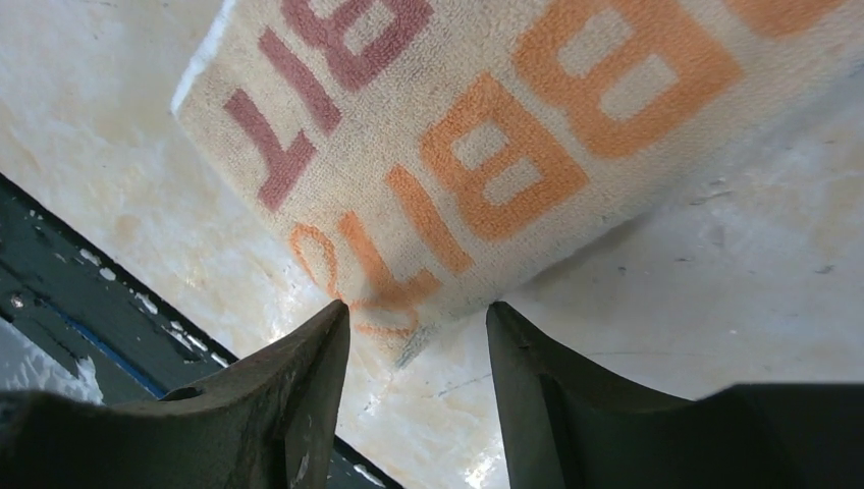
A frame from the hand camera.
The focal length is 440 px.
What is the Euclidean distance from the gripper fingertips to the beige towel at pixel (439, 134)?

Around 0.057 m to the beige towel at pixel (439, 134).

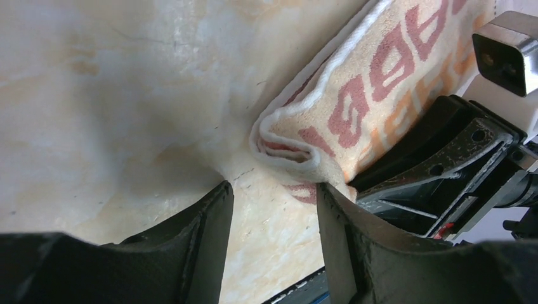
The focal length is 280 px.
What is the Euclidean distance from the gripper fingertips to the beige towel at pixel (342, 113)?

Around 0.057 m to the beige towel at pixel (342, 113).

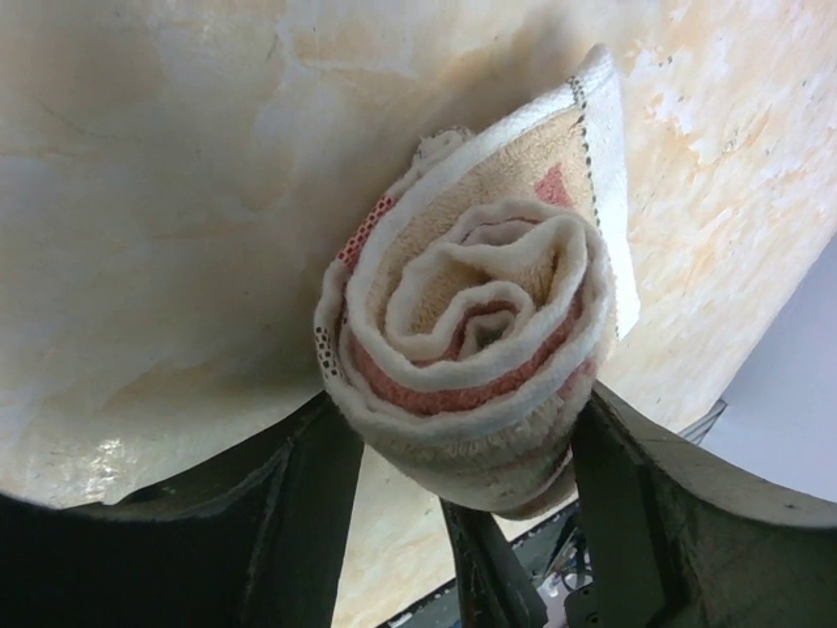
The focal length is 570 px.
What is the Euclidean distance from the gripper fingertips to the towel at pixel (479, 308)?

Around 0.046 m to the towel at pixel (479, 308).

